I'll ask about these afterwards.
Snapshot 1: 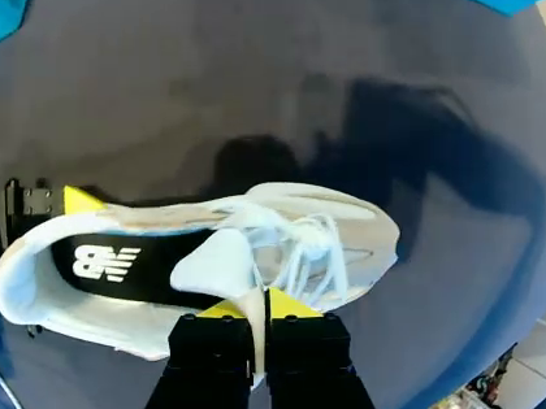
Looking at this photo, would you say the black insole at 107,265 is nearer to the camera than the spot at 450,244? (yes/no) yes
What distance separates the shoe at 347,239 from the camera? about 18.2 cm
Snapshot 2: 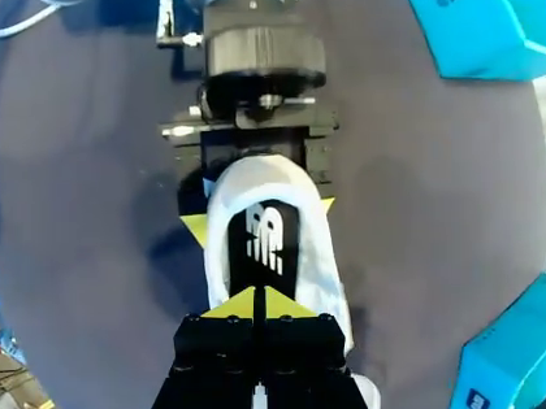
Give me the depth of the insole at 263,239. about 21.6 cm
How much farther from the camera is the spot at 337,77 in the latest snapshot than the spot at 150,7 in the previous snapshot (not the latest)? 6.4 cm
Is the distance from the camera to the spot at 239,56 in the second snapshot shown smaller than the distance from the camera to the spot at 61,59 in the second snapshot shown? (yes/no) yes
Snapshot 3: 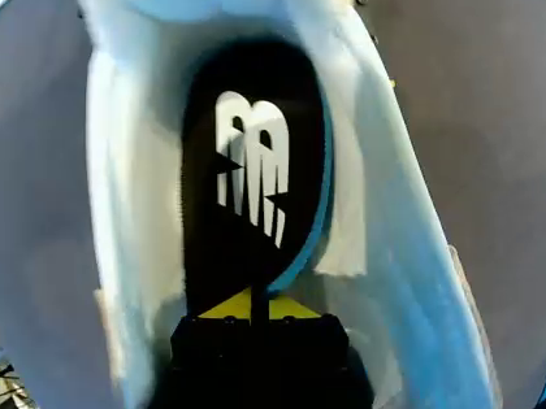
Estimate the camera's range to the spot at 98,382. about 16.2 cm
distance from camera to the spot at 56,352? about 16.2 cm
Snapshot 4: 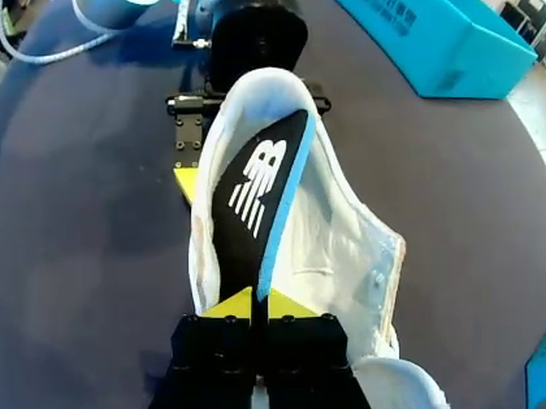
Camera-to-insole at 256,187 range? about 12.2 cm
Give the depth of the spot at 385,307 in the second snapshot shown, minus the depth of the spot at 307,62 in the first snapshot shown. 6.3 cm
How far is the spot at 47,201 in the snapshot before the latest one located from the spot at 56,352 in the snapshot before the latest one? about 14.2 cm
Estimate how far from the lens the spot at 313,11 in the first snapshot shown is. about 21.8 cm
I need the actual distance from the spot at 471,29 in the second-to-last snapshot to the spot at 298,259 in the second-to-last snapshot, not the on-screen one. about 19.7 cm
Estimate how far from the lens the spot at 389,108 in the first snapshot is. about 24.1 cm
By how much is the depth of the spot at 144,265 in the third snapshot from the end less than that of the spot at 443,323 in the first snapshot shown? 4.2 cm
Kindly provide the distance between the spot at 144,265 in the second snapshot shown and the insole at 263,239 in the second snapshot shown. about 12.2 cm
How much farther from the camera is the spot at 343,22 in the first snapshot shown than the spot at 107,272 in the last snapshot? 3.7 cm
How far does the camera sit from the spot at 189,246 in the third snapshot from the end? about 24.5 cm
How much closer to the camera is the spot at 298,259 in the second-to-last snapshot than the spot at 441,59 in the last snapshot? 15.9 cm
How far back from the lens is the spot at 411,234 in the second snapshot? about 28.3 cm
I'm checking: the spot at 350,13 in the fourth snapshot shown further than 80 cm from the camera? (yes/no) no
